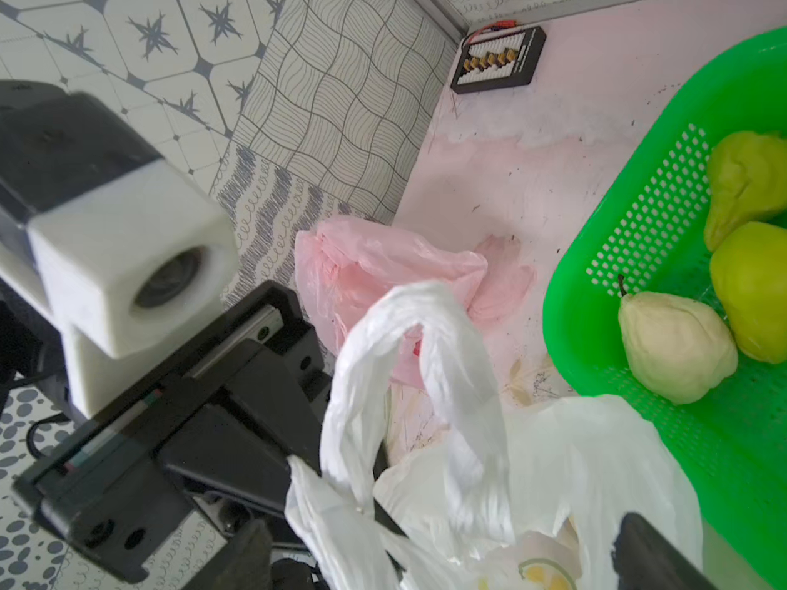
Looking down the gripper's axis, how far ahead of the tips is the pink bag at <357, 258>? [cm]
35.4
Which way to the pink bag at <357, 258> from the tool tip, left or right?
left
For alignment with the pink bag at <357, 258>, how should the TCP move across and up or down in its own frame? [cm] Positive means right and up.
[-8.8, -7.3]
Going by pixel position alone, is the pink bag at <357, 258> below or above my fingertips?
above
